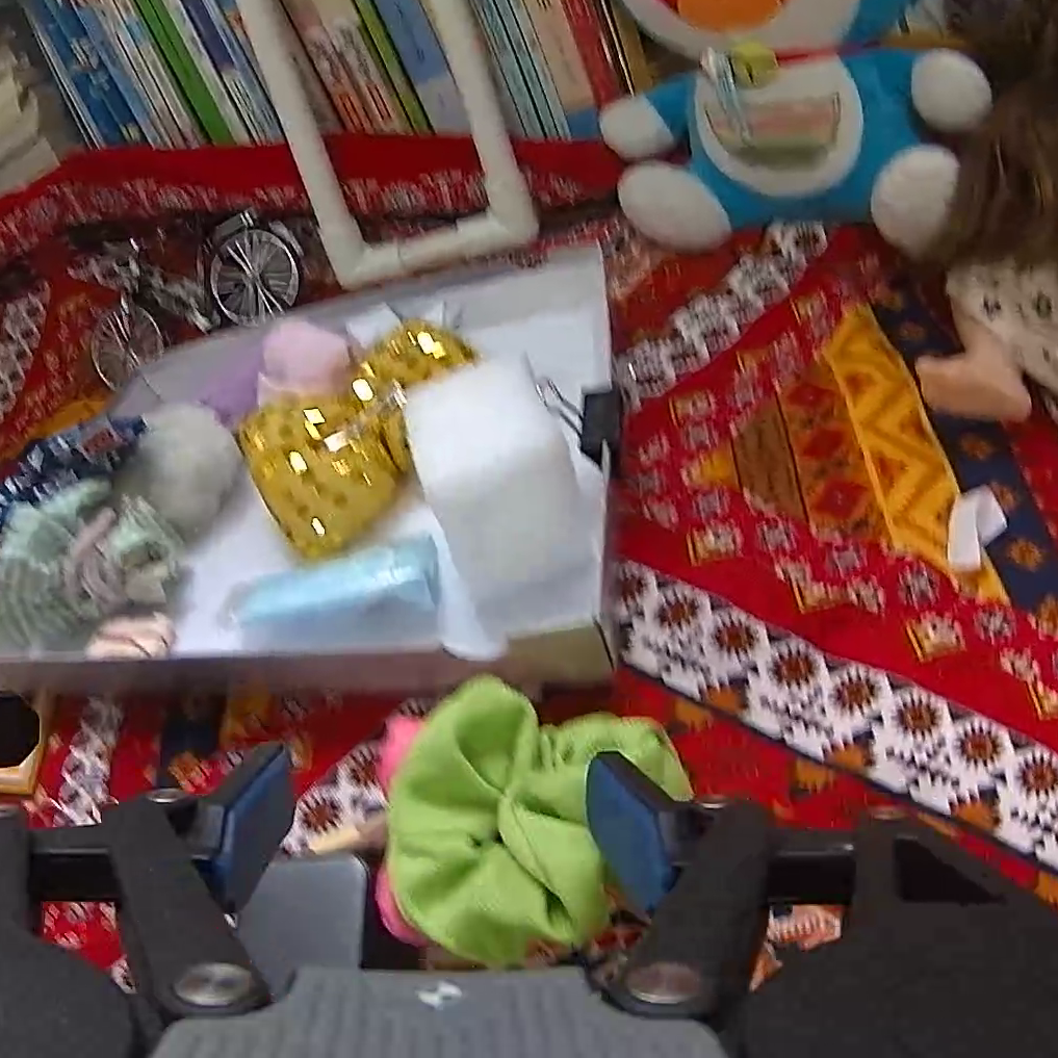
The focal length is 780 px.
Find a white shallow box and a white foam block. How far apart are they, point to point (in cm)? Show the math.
White shallow box: pixel (546, 312), depth ~ 37.5 cm
White foam block: pixel (489, 454), depth ~ 23.7 cm
Offset across the image ~ 10.3 cm
Depth offset = 37.5 - 23.7 = 13.8 cm
Straight-line distance = sqrt(offset across the image**2 + depth offset**2) = sqrt(10.3**2 + 13.8**2) = 17.2 cm
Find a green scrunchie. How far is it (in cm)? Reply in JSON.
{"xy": [494, 862], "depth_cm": 17.5}
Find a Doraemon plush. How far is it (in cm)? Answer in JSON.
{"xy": [783, 3], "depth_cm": 25.6}
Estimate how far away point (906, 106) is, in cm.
26.5
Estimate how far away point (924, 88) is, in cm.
24.8
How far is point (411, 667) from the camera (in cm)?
24.9
